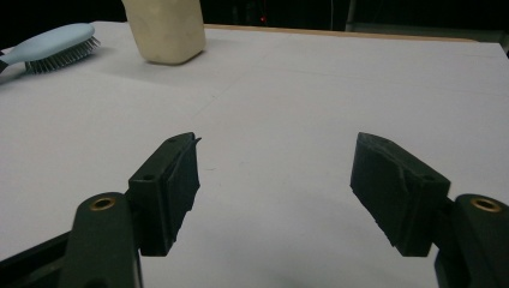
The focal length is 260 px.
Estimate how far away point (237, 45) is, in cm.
41.9
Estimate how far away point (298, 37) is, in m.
0.427
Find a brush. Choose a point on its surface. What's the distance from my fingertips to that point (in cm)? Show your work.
Where the fingertips would meet: pixel (274, 159), depth ≈ 11.2 cm
Brush: pixel (53, 49), depth ≈ 37.6 cm
Ahead = object depth − fingertip depth = 37.6 − 11.2 = 26.4 cm
Right of the fingertips ≈ -30.0 cm
Down from the fingertips ≈ -14.3 cm
Straight-line distance = √(ahead² + right² + down²) = √(26.4² + (-30.0)² + (-14.3)²) = 42.4 cm
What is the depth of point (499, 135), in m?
0.204
